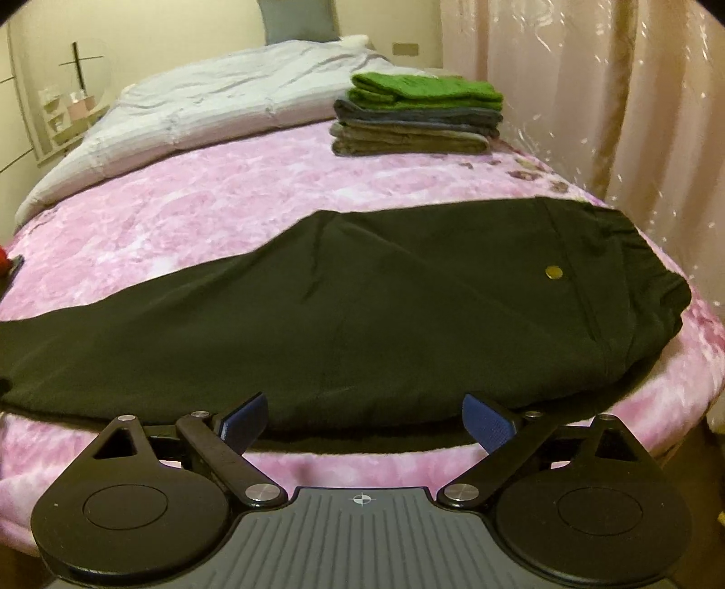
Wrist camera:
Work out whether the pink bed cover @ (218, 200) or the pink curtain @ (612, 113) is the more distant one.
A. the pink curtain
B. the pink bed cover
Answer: A
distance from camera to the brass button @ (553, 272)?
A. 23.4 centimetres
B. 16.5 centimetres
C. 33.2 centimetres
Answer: A
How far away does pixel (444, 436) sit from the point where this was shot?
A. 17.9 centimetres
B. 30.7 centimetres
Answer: A
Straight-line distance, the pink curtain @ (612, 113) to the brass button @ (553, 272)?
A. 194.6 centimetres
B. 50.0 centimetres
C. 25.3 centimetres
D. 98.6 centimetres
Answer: D
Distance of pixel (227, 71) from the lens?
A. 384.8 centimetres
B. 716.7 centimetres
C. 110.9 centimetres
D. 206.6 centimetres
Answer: C
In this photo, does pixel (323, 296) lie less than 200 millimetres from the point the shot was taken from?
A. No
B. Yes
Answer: A
